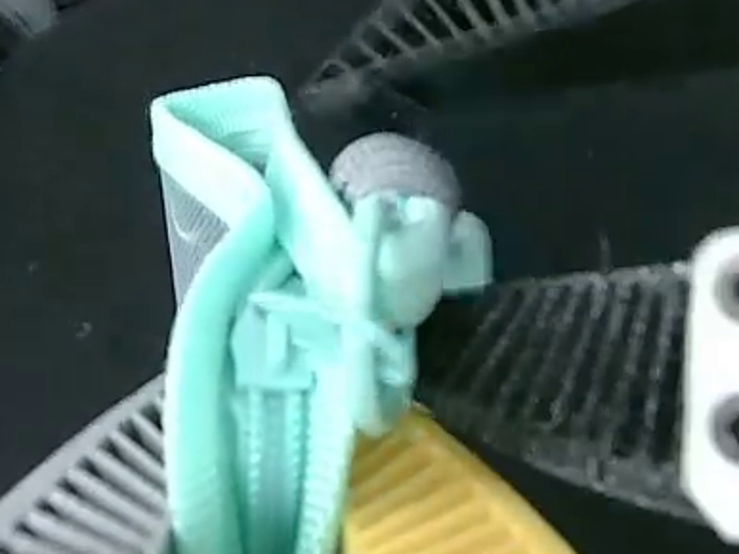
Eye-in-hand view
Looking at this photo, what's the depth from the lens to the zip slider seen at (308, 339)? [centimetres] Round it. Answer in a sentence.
The range from the camera to the zip slider seen at (308, 339) is 10 cm.
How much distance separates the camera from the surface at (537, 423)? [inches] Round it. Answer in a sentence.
The distance between the lens and the surface at (537, 423) is 4 in.
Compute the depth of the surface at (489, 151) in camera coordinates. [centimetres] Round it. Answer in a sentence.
The camera is separated from the surface at (489, 151) by 33 cm.
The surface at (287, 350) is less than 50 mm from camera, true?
no
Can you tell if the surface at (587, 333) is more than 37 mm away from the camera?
yes
